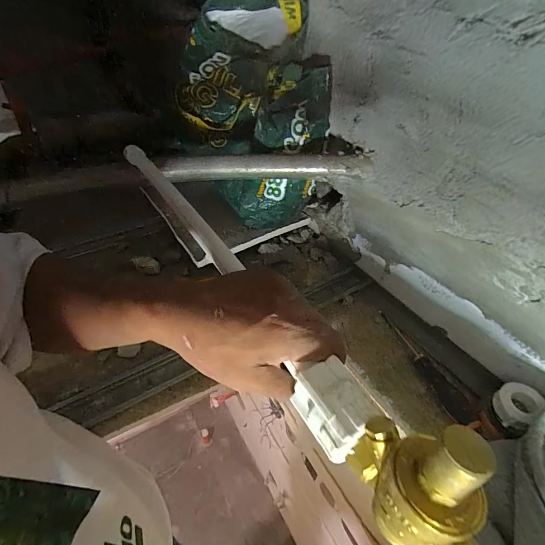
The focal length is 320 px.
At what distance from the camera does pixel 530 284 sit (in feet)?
1.25

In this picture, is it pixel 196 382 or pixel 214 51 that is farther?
pixel 214 51

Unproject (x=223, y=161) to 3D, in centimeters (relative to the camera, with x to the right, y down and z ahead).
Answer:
(-8.5, -18.7, 51.3)

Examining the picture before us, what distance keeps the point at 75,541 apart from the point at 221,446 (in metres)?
2.47

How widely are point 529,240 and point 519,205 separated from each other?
0.134ft

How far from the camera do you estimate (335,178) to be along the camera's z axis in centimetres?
51.5

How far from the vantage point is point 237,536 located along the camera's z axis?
208.1cm

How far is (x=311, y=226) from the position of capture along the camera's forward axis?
0.71 m

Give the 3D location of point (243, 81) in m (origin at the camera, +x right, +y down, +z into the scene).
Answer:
(-0.057, -0.355, 0.563)

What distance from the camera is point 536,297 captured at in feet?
1.25

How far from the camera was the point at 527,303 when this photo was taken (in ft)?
1.28

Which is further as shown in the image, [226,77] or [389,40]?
[226,77]

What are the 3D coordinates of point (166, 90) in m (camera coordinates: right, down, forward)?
(-0.210, -0.359, 0.591)

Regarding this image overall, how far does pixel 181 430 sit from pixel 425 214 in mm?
2633

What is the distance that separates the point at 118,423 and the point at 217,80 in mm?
592

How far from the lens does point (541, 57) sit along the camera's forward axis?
0.966 ft

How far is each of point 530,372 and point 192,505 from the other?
249.8 cm

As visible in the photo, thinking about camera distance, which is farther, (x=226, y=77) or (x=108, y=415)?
(x=226, y=77)

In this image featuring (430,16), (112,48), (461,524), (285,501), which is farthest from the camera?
(285,501)

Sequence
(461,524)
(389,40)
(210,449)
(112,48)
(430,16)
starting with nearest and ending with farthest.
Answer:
(461,524)
(430,16)
(389,40)
(112,48)
(210,449)

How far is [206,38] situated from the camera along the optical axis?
0.50 m

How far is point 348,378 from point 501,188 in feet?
1.02

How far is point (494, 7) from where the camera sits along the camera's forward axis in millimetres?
311
